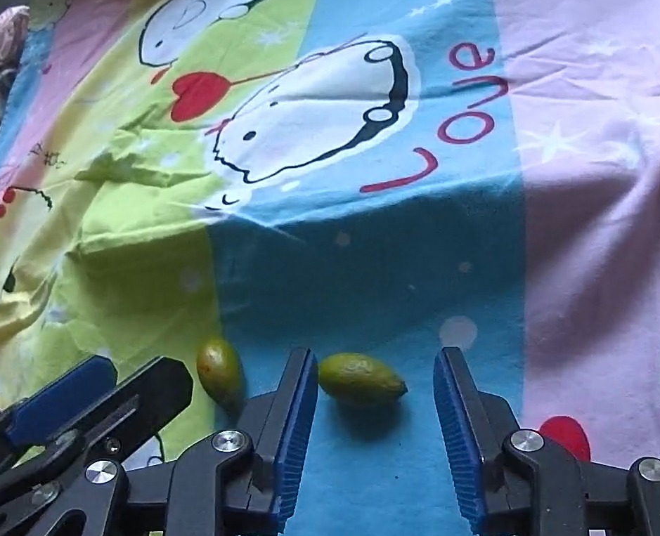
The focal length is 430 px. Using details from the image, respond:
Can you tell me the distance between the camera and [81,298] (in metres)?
0.201

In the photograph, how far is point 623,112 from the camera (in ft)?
0.407

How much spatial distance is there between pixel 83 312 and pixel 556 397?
8.49 inches

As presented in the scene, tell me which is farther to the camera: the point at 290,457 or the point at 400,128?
the point at 400,128

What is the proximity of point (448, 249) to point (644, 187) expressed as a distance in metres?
0.069

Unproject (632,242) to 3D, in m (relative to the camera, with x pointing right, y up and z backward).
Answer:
(0.092, 0.007, -0.109)

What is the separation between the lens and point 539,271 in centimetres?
12.9

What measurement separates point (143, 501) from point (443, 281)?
0.113 metres

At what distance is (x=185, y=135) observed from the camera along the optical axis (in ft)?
0.777

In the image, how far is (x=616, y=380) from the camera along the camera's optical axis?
0.106 meters

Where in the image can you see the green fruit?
[361, 381]

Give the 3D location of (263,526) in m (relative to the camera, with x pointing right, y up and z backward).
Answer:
(-0.013, -0.047, -0.069)

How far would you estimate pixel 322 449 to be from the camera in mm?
149

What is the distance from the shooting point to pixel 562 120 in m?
0.139

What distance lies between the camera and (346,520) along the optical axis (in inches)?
5.28

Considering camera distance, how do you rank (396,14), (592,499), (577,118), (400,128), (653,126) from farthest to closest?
(396,14)
(400,128)
(577,118)
(653,126)
(592,499)

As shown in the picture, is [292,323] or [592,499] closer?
[592,499]

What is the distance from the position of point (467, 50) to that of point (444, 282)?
0.399 feet
